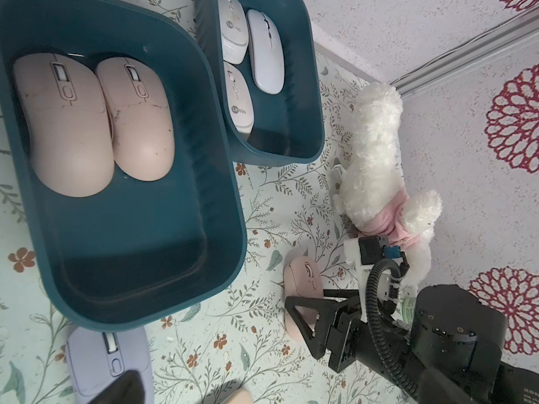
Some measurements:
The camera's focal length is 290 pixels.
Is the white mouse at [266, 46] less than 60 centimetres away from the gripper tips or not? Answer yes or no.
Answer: Yes
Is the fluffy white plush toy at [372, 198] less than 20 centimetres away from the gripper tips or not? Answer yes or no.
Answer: No
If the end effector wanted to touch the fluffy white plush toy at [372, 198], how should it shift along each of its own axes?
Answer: 13.6 centimetres right, 8.4 centimetres down and 35.5 centimetres forward
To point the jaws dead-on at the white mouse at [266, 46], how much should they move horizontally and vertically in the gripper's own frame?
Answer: 2.6 centimetres left and 11.2 centimetres up
